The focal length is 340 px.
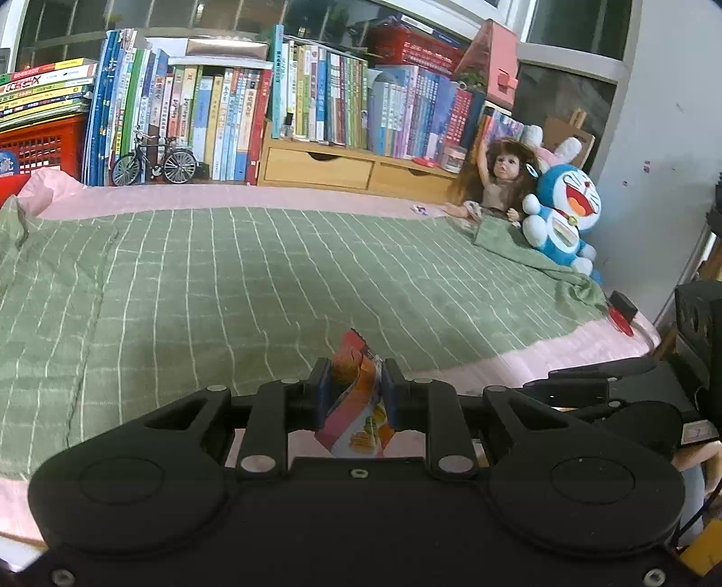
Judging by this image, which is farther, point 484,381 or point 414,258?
point 414,258

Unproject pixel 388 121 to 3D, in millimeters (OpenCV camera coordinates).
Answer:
(64, -359, 679)

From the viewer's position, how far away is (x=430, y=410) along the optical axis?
0.082m

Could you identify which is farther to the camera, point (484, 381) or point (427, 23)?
point (427, 23)

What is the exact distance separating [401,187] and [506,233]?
10.46 inches

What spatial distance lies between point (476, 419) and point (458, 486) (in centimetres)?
3.8

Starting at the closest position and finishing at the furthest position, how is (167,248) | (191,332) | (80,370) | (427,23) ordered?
(80,370) → (191,332) → (167,248) → (427,23)

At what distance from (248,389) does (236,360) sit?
0.029 m

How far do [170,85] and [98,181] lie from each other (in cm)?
21.9

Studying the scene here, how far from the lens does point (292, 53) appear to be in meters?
0.556

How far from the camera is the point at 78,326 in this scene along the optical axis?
209 millimetres

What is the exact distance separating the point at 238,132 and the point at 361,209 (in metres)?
0.288

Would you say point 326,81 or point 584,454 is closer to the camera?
point 584,454

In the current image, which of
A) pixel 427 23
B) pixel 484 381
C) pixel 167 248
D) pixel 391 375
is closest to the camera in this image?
pixel 391 375

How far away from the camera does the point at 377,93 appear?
0.653 m

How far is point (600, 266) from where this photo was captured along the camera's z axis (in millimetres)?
644

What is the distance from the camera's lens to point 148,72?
1.392ft

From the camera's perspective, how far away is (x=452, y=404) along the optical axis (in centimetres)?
8.4

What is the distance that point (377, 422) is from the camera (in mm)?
132

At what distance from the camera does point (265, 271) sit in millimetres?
358

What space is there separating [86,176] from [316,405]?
0.643 m

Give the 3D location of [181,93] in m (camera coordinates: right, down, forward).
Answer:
(-0.326, -0.353, 0.485)

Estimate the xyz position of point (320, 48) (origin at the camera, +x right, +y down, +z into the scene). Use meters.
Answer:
(-0.081, -0.490, 0.574)
